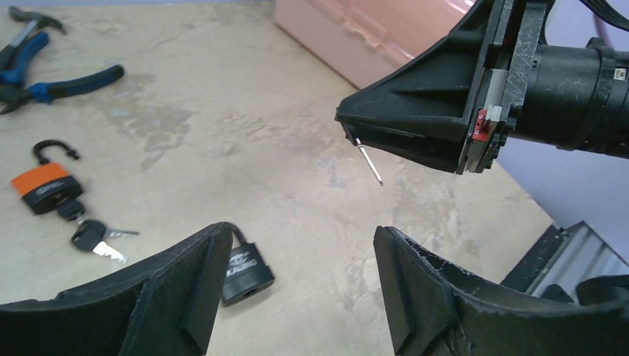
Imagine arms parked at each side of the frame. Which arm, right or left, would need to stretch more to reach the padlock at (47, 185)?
right
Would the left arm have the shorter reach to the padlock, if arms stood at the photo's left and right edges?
yes
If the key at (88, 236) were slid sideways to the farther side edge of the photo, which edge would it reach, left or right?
right
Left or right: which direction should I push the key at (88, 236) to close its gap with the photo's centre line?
right
